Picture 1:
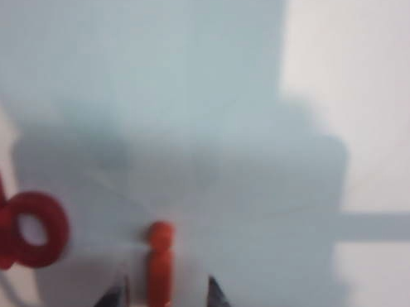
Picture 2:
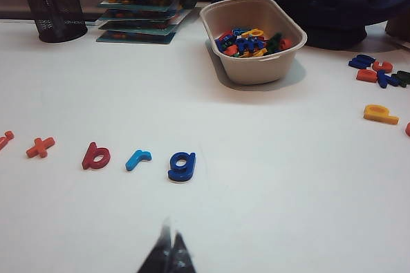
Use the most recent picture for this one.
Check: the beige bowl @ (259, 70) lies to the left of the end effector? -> no
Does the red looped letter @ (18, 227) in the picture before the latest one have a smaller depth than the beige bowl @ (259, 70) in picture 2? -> yes
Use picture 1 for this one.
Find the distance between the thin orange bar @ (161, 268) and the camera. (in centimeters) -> 12cm
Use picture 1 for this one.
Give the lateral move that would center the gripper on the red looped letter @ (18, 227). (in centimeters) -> 5cm to the left
